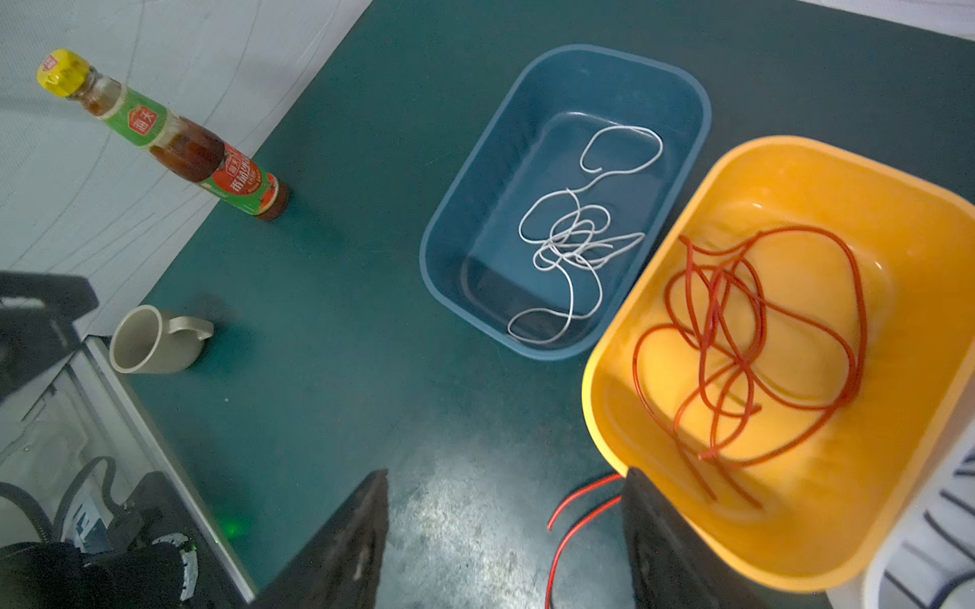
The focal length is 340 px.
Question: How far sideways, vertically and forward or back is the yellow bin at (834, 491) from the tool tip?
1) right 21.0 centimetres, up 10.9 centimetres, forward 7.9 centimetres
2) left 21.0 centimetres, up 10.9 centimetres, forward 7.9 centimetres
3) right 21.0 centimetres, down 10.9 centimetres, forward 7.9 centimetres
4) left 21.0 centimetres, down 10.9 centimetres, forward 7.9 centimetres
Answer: 3

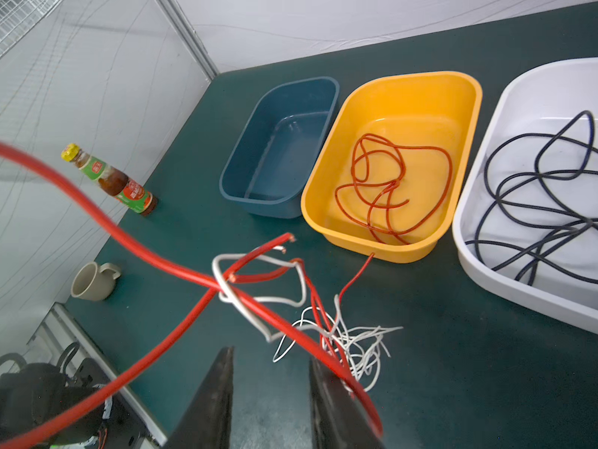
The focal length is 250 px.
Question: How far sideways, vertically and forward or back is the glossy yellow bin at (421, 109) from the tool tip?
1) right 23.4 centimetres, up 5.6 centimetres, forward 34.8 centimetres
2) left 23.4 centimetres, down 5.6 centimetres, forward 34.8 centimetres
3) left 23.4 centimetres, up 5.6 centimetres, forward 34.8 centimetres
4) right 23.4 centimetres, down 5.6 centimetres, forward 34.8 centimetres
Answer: 1

